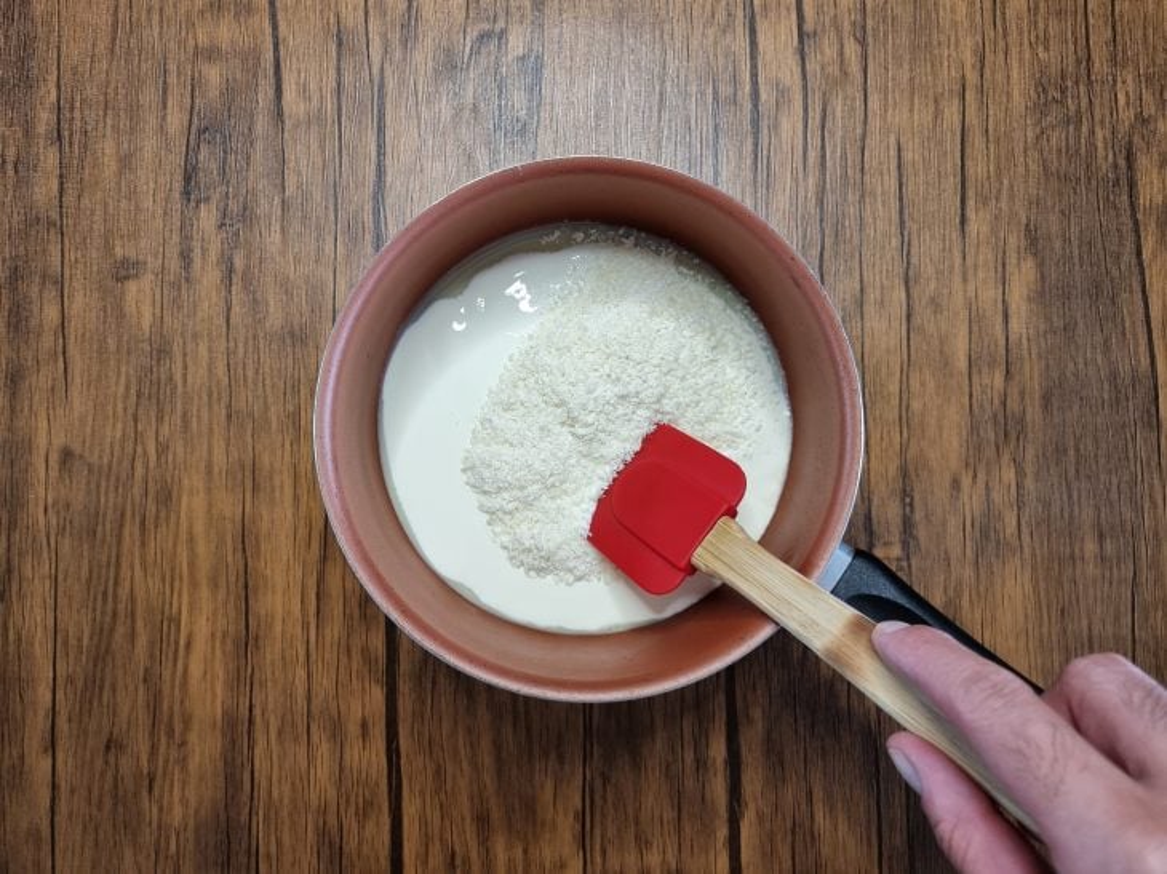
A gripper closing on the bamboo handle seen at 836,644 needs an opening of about 1.8 centimetres.
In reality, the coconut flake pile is 11.5 centimetres wide.
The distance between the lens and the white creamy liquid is 46.9 centimetres.
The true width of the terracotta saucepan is 17.6 centimetres.
